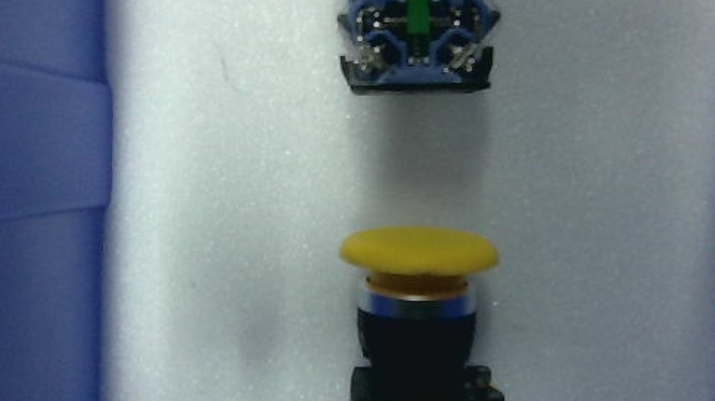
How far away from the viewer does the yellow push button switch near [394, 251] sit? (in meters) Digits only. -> 0.167
